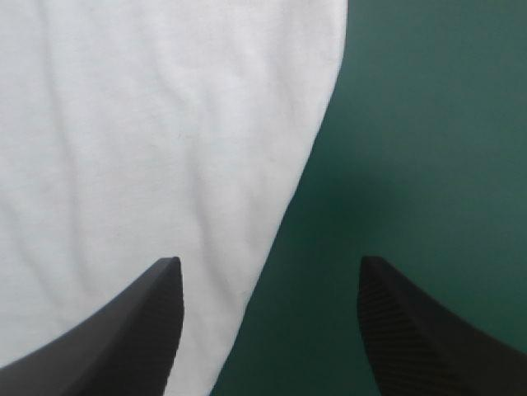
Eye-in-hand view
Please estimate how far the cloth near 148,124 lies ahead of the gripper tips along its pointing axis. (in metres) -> 0.080 m in the pointing direction.
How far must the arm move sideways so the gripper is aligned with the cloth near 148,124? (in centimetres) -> From here, 5.4 cm to the left.
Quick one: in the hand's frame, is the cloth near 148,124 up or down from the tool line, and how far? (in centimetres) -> You'd move 3.1 cm up.
